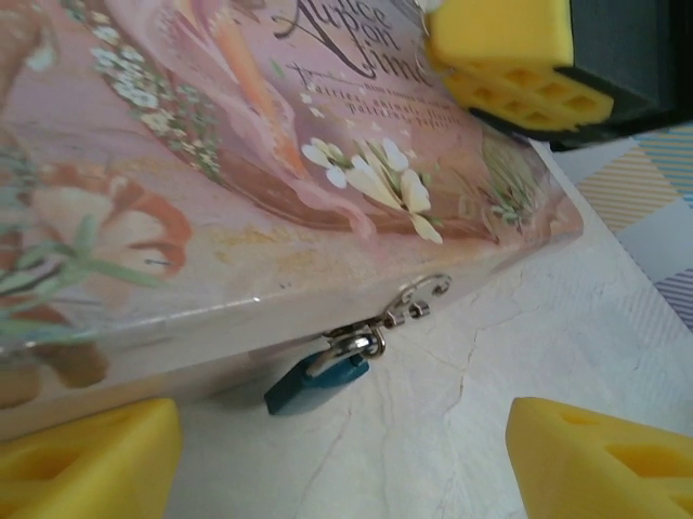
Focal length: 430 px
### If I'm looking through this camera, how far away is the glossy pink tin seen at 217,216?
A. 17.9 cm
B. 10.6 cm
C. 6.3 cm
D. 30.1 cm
C

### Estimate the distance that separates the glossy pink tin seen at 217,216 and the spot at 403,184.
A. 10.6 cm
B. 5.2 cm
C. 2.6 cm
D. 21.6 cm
B

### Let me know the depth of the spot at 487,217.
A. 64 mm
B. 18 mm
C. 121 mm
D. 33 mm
C

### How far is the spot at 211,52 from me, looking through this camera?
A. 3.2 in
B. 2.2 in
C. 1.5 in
A

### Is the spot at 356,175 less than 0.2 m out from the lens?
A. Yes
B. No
A

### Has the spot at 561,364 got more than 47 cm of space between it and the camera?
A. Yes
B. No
B

